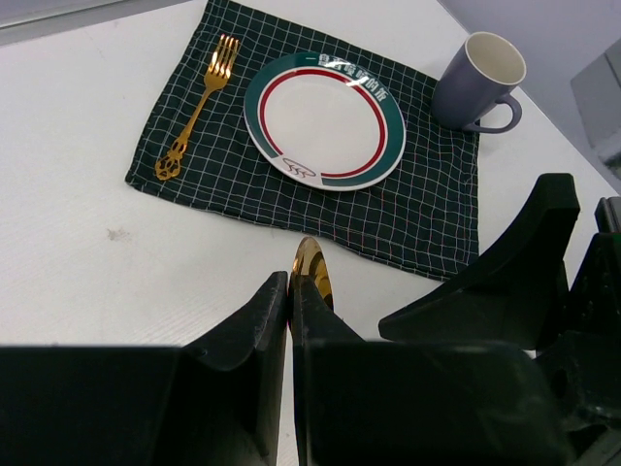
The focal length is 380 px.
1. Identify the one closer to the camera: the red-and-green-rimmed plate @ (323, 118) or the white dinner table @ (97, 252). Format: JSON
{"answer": "white dinner table"}
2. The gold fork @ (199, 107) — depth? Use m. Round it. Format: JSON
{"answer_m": 0.43}
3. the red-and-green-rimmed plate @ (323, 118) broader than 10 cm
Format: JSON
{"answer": true}
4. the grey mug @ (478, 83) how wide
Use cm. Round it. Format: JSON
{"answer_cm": 9}
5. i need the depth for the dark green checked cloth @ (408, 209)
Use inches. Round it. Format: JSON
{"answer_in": 18}
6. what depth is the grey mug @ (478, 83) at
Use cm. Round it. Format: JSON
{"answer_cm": 44}
